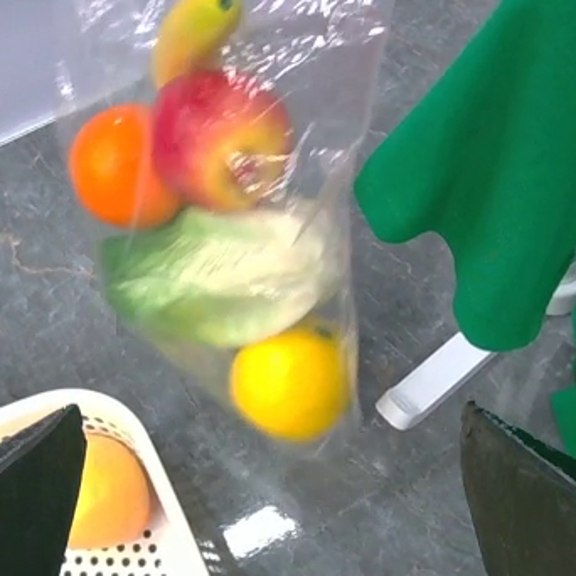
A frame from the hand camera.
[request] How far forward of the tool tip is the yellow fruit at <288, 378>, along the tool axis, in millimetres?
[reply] 153 mm
